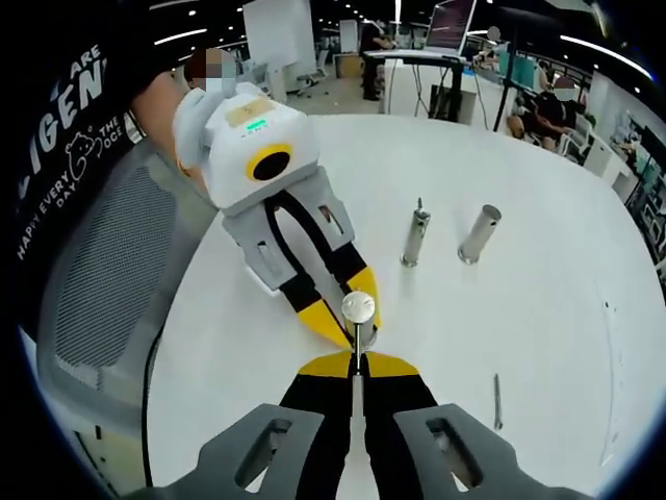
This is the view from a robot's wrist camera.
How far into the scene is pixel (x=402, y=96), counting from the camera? Somewhere near 146.7 cm.
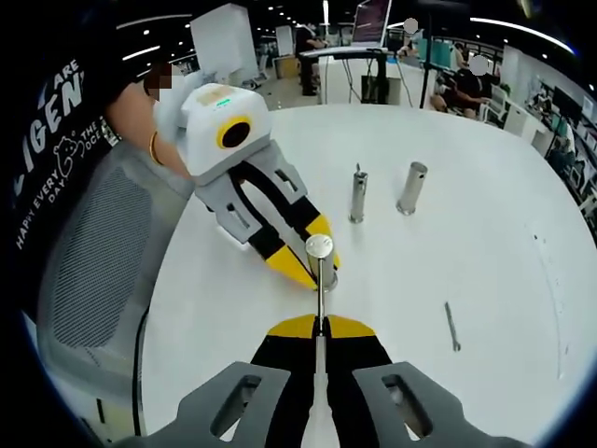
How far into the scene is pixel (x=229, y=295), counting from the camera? Somewhere near 18.3 cm.
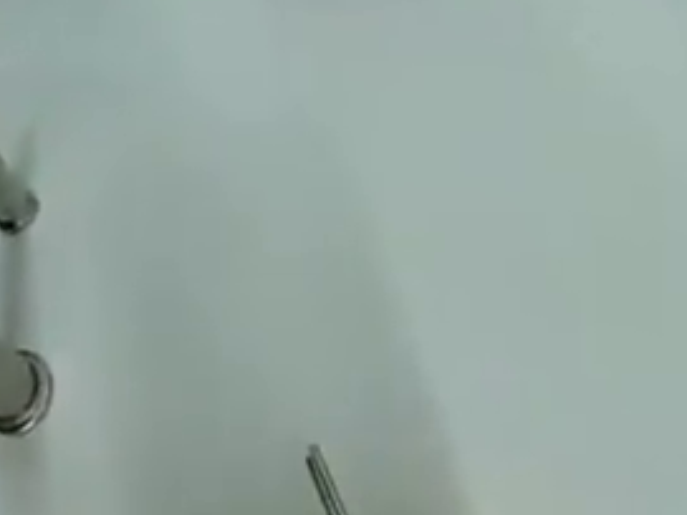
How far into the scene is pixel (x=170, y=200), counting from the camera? Somewhere near 17.5 cm.
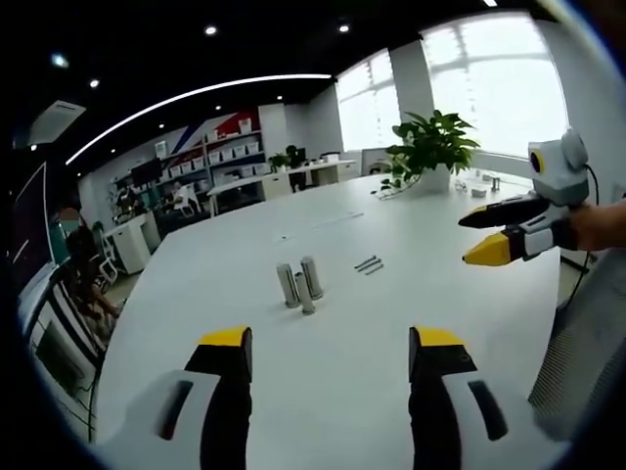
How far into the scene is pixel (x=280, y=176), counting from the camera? Somewhere near 290.2 cm.
